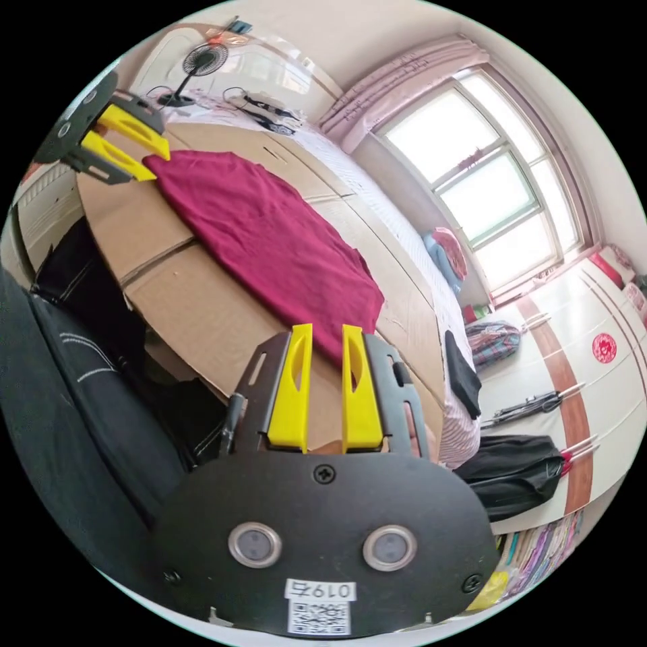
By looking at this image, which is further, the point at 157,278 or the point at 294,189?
the point at 294,189

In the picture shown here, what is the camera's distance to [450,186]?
93.50 inches

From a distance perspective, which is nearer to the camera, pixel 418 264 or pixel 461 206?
pixel 418 264

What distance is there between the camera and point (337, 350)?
1.144ft

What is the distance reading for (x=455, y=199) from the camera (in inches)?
97.89

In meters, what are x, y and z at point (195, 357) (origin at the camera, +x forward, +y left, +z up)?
(0.209, 0.166, -0.040)

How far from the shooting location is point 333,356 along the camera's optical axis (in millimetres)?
347

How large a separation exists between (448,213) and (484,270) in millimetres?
1460

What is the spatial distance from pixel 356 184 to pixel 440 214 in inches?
79.80

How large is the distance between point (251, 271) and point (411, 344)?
1.873 feet

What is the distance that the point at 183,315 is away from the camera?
21.8 cm

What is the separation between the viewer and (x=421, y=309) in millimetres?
919

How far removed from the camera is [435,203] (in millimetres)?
2480

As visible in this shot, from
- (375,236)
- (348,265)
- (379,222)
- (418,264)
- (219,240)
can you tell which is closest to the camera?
(219,240)

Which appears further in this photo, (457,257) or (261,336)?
(457,257)

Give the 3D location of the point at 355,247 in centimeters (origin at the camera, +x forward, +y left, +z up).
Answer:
(67.6, -12.2, 30.2)

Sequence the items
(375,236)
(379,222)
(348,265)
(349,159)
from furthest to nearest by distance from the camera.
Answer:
(349,159), (379,222), (375,236), (348,265)

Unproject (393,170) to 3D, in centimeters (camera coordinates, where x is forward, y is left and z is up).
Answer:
(238.4, -116.2, 260.3)

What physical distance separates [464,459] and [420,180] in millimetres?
3781

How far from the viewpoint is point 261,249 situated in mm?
337

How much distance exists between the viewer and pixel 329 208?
0.705 metres

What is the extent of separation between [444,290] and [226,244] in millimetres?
2280

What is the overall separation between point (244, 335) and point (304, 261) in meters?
0.219
